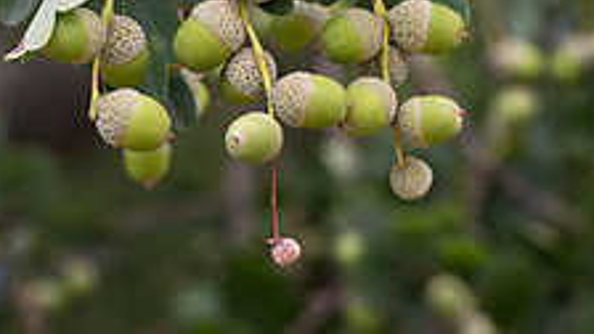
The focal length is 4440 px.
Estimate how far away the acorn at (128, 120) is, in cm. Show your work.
Endpoints: (93, 121), (172, 121)
Actual span ≈ 2.5 cm
Span in the image = 172 - 93 = 79 px
Distance = focal length * actual span / span in the image = 4440 * 2.5 / 79 = 140.5 cm
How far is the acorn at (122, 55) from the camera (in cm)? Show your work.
Endpoints: (131, 17), (116, 88)
Actual span ≈ 2.3 cm
Span in the image = sqrt((131 - 116)^2 + (88 - 17)^2) = 73 px
Distance = focal length * actual span / span in the image = 4440 * 2.3 / 73 = 139.9 cm
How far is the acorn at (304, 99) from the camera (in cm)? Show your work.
Endpoints: (271, 99), (346, 99)
Actual span ≈ 2.4 cm
Span in the image = 346 - 271 = 75 px
Distance = focal length * actual span / span in the image = 4440 * 2.4 / 75 = 142.1 cm
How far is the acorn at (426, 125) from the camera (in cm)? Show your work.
Endpoints: (396, 121), (464, 121)
Actual span ≈ 2.2 cm
Span in the image = 464 - 396 = 68 px
Distance = focal length * actual span / span in the image = 4440 * 2.2 / 68 = 143.6 cm
